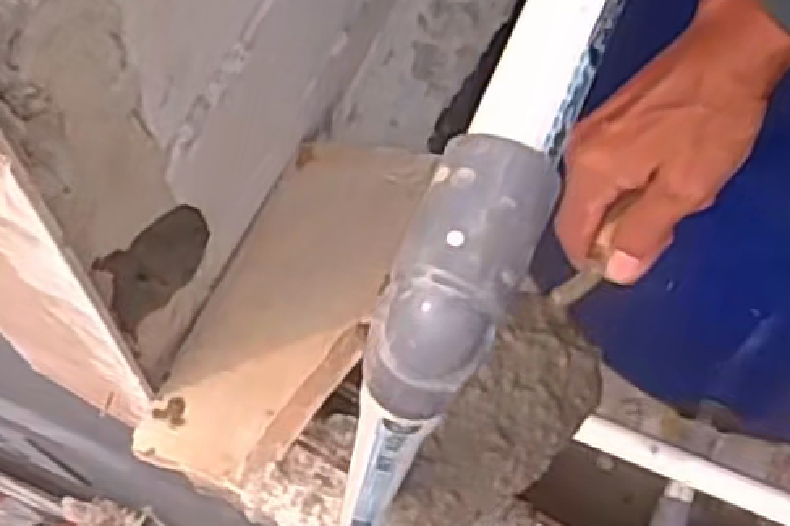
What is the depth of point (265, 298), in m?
0.884
